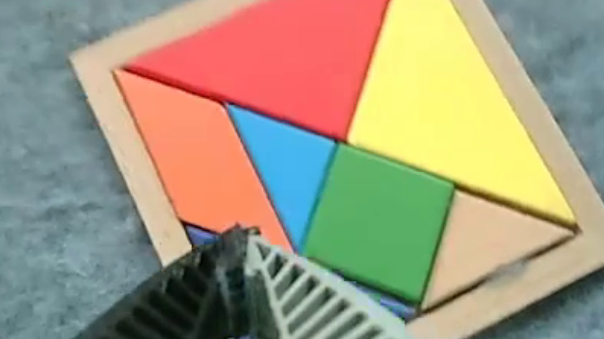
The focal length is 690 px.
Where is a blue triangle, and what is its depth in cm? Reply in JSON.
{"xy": [291, 155], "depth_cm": 19.3}
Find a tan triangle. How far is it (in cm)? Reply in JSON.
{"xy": [487, 234], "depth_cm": 19.0}
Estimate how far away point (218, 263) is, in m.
0.118
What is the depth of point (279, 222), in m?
0.189
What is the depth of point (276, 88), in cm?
19.8
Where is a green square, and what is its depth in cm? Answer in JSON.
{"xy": [379, 216], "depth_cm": 19.0}
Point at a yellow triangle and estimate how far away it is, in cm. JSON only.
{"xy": [432, 110], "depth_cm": 19.8}
